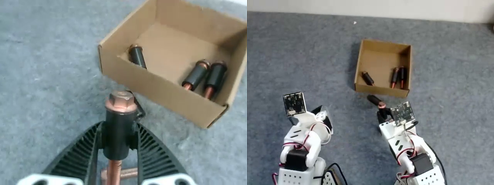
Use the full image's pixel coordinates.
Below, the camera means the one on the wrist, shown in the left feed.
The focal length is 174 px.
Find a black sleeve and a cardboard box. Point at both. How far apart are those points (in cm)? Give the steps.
Black sleeve: pixel (116, 135), depth: about 11.0 cm
Cardboard box: pixel (162, 93), depth: about 19.3 cm
Offset across the image: about 5.3 cm
Depth offset = 19.3 - 11.0 = 8.3 cm
Distance = sqrt(offset across the image^2 + depth offset^2) = sqrt(5.3^2 + 8.3^2) = 9.8 cm
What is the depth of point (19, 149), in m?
0.179
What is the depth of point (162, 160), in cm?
8.7
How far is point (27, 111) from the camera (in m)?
0.203
